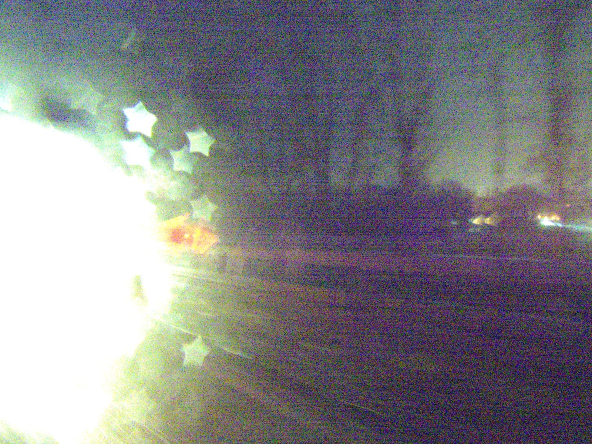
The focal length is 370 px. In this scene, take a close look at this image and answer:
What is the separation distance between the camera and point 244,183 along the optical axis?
2127 centimetres

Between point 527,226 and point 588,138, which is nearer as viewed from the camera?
point 588,138

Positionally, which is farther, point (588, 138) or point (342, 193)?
point (342, 193)

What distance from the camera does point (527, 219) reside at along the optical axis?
21847 millimetres

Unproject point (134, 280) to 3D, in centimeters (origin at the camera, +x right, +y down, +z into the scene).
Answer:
(-447, 156, 1040)

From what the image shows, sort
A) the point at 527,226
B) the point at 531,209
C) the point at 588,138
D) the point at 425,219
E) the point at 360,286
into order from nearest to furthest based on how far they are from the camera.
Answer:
1. the point at 425,219
2. the point at 588,138
3. the point at 360,286
4. the point at 531,209
5. the point at 527,226

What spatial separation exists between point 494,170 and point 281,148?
42.1 ft

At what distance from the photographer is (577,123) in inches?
298

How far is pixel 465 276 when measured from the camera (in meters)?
32.2

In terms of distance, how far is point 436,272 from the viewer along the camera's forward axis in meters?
32.9

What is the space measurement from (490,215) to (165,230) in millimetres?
70456

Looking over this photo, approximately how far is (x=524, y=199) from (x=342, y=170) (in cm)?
1224

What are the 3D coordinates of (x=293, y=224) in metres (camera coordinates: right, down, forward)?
(-0.14, 0.13, 24.80)

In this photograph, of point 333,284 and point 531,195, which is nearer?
point 333,284

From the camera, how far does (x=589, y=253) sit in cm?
268

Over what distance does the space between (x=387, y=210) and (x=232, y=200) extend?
10873mm

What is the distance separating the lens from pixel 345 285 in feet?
61.3

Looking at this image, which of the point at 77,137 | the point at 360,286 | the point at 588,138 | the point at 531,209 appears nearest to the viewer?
the point at 588,138

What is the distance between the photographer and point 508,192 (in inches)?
637

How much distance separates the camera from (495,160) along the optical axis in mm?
16886

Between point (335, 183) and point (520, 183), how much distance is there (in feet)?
37.1

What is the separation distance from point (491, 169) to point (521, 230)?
1068 centimetres

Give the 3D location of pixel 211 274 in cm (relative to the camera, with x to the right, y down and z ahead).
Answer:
(-380, 233, 1693)
